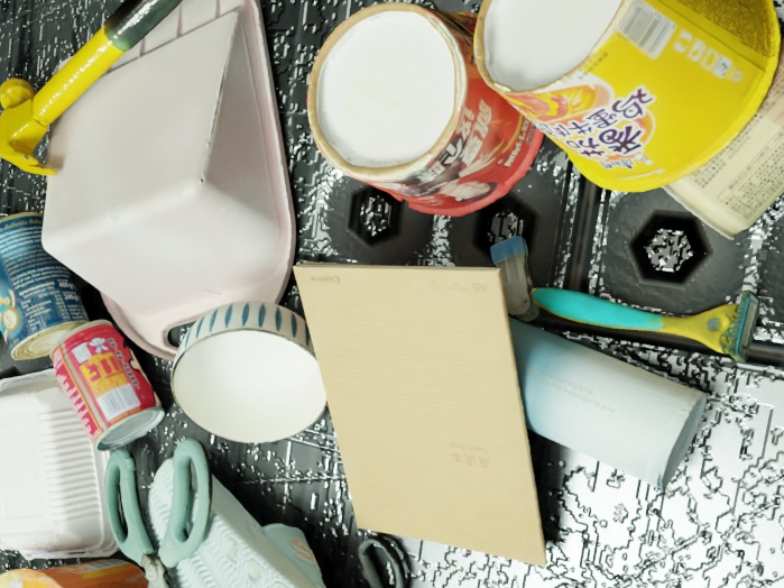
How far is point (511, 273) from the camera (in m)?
0.674
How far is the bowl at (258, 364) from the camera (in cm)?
76.6
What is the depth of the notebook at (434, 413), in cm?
68.1
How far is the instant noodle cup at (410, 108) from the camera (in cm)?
66.7
